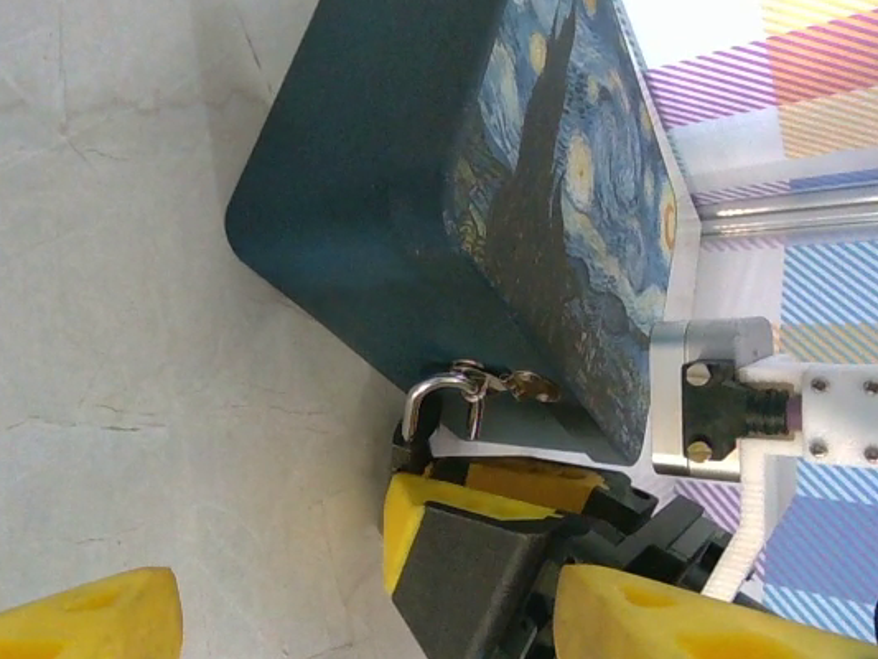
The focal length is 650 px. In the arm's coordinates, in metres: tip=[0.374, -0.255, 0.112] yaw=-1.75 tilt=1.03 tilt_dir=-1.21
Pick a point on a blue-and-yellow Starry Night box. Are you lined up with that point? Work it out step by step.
Blue-and-yellow Starry Night box: at (503, 175)
Going straight down, the gripper lands at: (41, 518)
Error right in the picture ≈ 0.069 m
Error up in the picture ≈ 0.079 m
Picture right, in the arm's axes = (cos(yaw), sin(yaw)) = (cos(-1.75), sin(-1.75)) = (-0.178, -0.984)
Picture up, in the arm's axes = (-sin(yaw), cos(yaw)) = (0.984, -0.178)
Move = error right × picture right + error up × picture up = 0.069 × (-0.178, -0.984) + 0.079 × (0.984, -0.178) = (0.065, -0.082) m
Target = tip + move = (0.374, -0.255) + (0.065, -0.082) = (0.439, -0.337) m
Distance to move = √(0.065² + (-0.082)²) = 0.105 m
Lined up (within 0.02 m)? 0.105 ≥ 0.02, so no
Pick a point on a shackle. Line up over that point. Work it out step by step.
Shackle: at (439, 402)
Going straight down, the gripper lands at: (41, 518)
Error right in the picture ≈ 0.131 m
Error up in the picture ≈ 0.019 m
Picture right, in the arm's axes = (cos(yaw), sin(yaw)) = (cos(-1.75), sin(-1.75)) = (-0.178, -0.984)
Picture up, in the arm's axes = (-sin(yaw), cos(yaw)) = (0.984, -0.178)
Move = error right × picture right + error up × picture up = 0.131 × (-0.178, -0.984) + 0.019 × (0.984, -0.178) = (-0.005, -0.132) m
Target = tip + move = (0.374, -0.255) + (-0.005, -0.132) = (0.369, -0.387) m
Distance to move = √((-0.005)² + (-0.132)²) = 0.132 m
Lined up already (within 0.02 m)? 0.132 ≥ 0.02, so no
